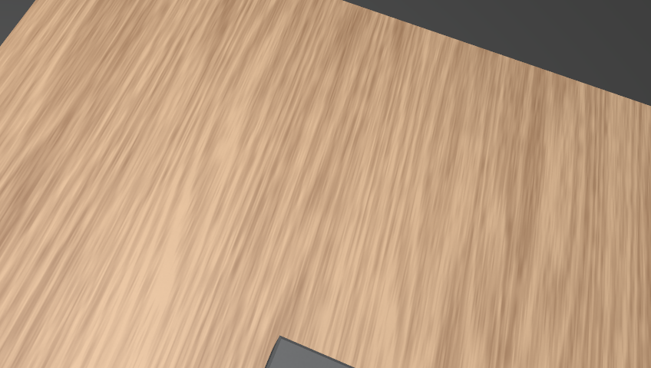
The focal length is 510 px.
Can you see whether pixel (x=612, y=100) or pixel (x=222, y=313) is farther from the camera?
Pixel (x=612, y=100).

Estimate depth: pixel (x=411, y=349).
0.225 m.

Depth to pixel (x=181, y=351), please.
0.209 m.

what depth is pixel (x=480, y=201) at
0.263 m.

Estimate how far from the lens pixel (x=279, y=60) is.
0.280 m.

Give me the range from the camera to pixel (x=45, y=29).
0.263 m.

